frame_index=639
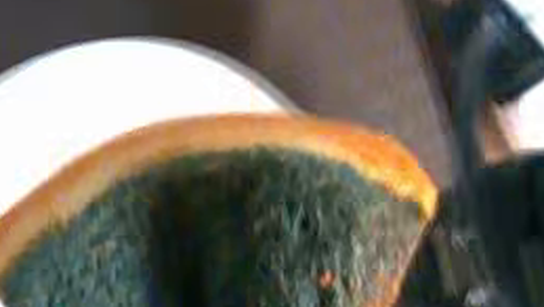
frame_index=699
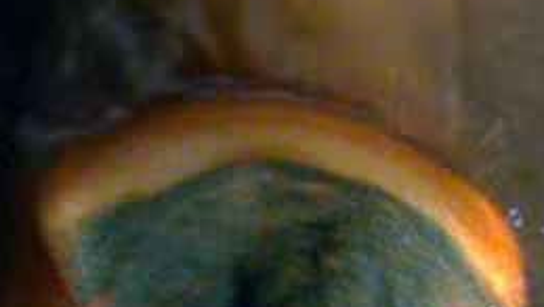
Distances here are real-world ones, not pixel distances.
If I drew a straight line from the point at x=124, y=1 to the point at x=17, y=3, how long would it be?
approximately 0.014 m
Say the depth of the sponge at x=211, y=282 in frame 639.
approximately 0.077 m
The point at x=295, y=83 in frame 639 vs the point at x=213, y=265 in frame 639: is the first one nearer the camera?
no
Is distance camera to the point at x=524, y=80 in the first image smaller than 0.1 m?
no
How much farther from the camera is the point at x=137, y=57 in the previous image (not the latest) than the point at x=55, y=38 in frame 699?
0.139 m
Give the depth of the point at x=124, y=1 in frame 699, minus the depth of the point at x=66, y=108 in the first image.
-0.118 m
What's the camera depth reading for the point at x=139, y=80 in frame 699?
approximately 0.093 m
